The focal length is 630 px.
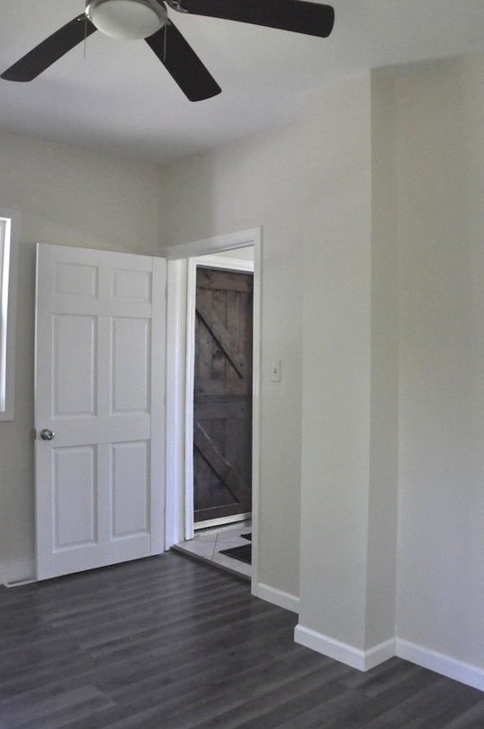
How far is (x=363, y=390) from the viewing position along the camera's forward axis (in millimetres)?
2934

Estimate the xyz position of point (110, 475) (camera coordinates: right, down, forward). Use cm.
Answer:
(-88, 74, 422)

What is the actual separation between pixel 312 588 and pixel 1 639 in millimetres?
1571

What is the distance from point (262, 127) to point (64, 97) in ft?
3.81

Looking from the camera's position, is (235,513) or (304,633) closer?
(304,633)

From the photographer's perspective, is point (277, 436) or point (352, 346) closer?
point (352, 346)

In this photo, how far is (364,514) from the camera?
2.93m

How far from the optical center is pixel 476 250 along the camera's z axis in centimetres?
277

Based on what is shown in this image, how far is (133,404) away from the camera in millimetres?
4341

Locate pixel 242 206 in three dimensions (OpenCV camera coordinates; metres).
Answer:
(0.00, -1.00, 3.95)

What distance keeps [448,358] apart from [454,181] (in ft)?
2.63

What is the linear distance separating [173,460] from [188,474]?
192 millimetres

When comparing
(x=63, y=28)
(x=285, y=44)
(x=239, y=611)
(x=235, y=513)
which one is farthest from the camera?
(x=235, y=513)

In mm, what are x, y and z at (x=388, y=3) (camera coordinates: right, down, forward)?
(560, -1385, 2379)

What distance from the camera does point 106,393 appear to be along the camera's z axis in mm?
4204

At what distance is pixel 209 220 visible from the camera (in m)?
4.21

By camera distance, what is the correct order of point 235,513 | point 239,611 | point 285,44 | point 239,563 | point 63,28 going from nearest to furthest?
1. point 63,28
2. point 285,44
3. point 239,611
4. point 239,563
5. point 235,513

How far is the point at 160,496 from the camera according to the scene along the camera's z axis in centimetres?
447

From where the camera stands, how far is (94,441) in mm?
4147

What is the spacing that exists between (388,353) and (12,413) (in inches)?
91.8

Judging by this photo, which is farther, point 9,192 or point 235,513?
point 235,513

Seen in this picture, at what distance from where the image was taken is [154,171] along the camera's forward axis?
4.64 metres

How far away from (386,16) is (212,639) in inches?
116
